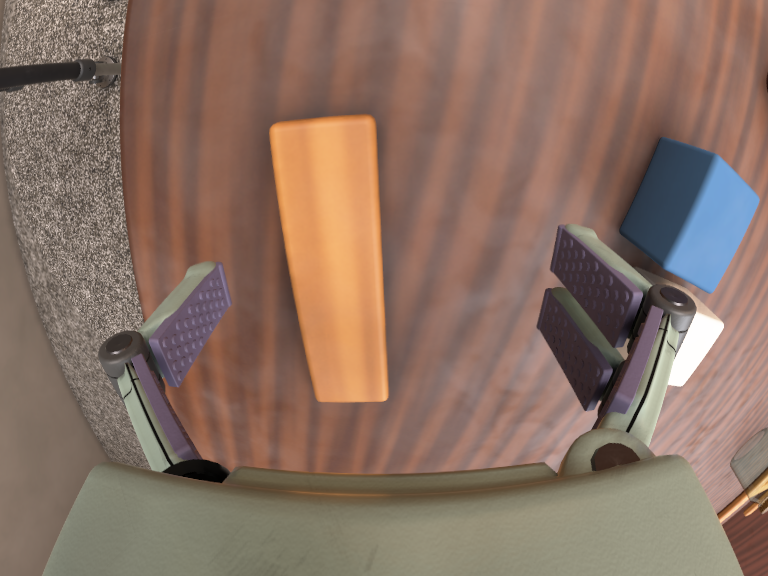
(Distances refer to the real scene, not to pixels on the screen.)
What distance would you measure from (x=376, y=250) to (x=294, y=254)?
0.038m

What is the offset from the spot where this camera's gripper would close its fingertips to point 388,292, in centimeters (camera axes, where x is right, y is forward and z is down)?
(0.1, 5.9, 0.5)

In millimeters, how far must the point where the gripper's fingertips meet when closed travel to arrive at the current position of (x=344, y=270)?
43

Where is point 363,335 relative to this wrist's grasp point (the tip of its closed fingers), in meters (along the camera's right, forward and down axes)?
(-0.012, 0.057, 0.027)

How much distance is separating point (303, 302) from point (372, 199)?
62 millimetres

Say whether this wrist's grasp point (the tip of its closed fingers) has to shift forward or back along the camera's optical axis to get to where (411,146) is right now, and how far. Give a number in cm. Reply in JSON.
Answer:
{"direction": "forward", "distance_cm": 2.2}

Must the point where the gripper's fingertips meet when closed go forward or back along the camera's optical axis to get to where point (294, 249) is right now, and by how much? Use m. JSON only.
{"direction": "forward", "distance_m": 0.033}

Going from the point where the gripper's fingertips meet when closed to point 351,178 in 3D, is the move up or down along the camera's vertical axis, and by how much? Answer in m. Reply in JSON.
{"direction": "up", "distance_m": 0.042}

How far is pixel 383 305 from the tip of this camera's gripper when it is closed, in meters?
0.052

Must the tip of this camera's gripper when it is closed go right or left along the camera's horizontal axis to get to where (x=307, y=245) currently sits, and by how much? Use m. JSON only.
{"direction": "left", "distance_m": 0.036}

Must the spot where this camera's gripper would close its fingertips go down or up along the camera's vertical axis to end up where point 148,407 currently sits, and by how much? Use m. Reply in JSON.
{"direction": "down", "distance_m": 0.029}

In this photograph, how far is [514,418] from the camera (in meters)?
0.243

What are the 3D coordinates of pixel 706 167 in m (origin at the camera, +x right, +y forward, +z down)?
(0.141, 0.110, -0.052)

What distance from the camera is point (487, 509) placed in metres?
0.033

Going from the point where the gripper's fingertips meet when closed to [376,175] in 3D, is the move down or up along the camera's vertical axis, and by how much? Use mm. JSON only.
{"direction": "up", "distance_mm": 44}

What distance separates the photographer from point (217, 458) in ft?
0.902

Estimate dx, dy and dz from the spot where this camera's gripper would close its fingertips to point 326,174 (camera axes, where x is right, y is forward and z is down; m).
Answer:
(-0.025, 0.016, -0.044)

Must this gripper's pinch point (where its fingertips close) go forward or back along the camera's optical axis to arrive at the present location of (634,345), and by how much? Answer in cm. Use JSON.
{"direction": "back", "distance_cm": 6.8}

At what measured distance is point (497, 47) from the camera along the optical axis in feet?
0.423

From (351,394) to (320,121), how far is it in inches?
5.88
